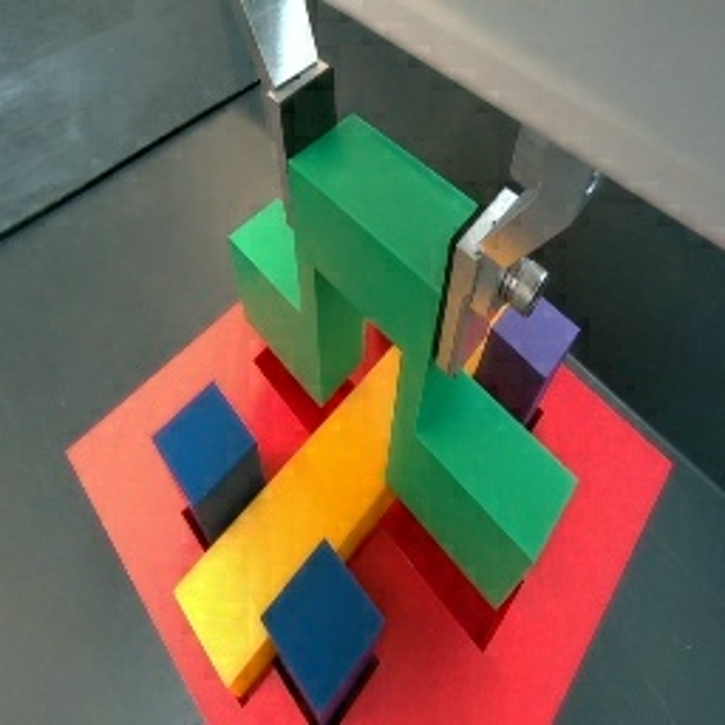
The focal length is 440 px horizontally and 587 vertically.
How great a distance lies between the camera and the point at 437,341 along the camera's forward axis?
0.13 meters

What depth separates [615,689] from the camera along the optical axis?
0.782ft

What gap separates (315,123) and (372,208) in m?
0.03

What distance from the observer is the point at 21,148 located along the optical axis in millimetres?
366

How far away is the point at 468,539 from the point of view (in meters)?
0.17

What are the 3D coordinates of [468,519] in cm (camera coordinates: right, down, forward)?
(4.2, 4.3, 16.1)

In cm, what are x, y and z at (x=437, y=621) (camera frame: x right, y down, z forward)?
(3.8, 8.8, 19.9)

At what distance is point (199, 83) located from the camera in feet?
1.44

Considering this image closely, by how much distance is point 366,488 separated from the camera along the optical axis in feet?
0.65

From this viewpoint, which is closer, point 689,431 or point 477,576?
point 477,576

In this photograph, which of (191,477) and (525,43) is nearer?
(525,43)

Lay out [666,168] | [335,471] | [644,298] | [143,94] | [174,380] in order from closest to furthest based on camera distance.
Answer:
[666,168]
[335,471]
[174,380]
[644,298]
[143,94]

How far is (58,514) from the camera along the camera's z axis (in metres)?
0.27

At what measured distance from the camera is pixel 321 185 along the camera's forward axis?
138mm

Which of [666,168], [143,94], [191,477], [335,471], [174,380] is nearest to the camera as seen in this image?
[666,168]

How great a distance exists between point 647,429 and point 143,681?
339mm

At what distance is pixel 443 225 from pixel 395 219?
14 mm

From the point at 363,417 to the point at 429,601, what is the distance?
70 millimetres

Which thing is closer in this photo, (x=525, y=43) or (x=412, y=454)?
(x=525, y=43)

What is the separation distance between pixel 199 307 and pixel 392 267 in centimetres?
25.0

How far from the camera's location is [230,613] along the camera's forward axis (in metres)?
0.17

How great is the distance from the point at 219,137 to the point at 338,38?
0.14 metres

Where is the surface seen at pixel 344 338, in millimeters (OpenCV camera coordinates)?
(-5, -8, 204)
